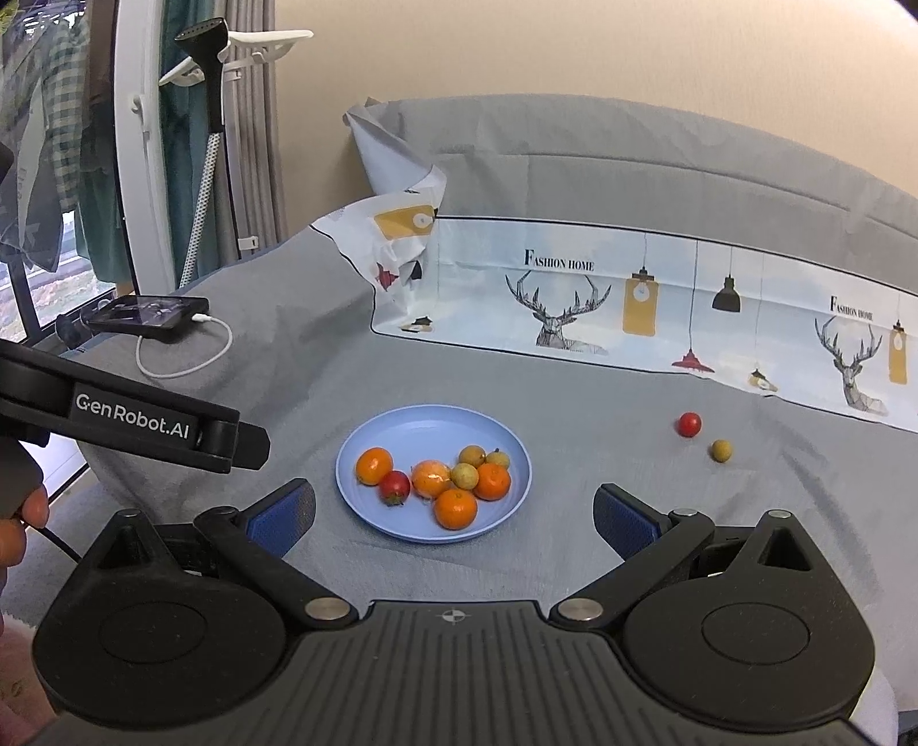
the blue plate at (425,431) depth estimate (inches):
19
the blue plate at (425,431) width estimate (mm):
193
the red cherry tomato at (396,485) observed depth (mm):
394
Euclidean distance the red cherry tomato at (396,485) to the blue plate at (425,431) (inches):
4
